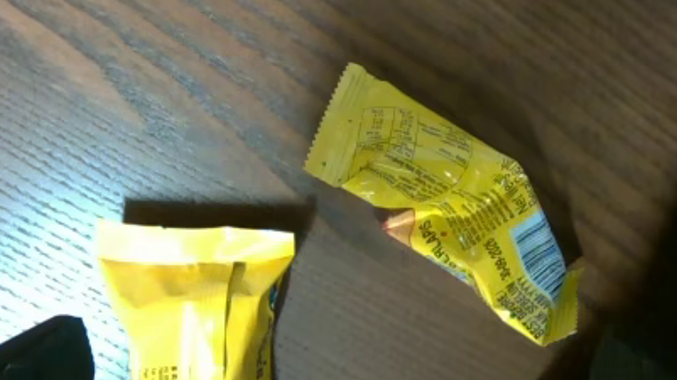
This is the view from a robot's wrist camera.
Can you confirm the jaws are lined up with the yellow packet at pixel (392, 154) to within 3.8cm?
Yes.

How far forward along the gripper's axis does the yellow packet at pixel (392, 154) sit relative to the gripper's fingertips? [cm] No need to be exact.
Approx. 8cm.

